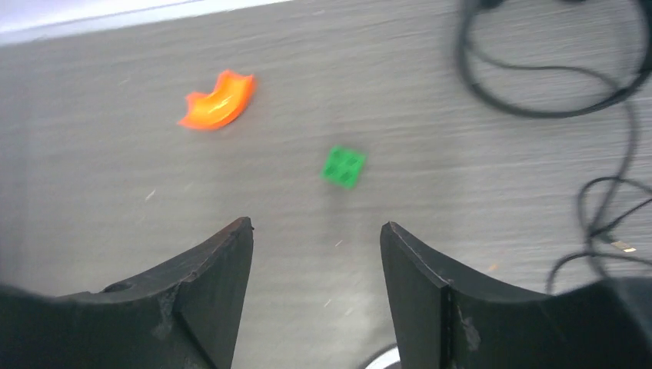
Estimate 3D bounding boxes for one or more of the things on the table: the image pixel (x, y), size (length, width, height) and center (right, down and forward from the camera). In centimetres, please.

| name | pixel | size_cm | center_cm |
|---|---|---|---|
| green toy block | [343, 166] | [3.6, 3.5, 1.9] | [1.7, -1.6, 32.1] |
| orange curved plastic piece | [232, 92] | [8.9, 4.8, 1.8] | [-11.3, -8.5, 35.5] |

